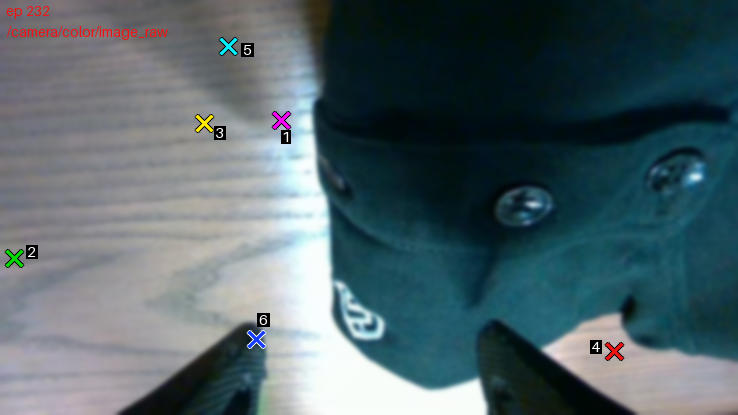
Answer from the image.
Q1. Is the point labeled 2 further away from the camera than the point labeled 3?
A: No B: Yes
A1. B: Yes

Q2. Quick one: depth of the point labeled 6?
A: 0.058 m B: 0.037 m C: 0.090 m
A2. C: 0.090 m

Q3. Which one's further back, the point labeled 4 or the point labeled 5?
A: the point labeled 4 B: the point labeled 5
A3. A: the point labeled 4

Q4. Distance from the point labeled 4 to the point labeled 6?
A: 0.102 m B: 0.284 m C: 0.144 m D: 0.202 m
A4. D: 0.202 m

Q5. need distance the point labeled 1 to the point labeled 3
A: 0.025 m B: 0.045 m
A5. A: 0.025 m

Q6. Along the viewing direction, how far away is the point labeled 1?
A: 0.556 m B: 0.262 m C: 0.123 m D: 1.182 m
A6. C: 0.123 m

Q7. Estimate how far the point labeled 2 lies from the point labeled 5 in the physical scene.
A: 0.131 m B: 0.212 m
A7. A: 0.131 m

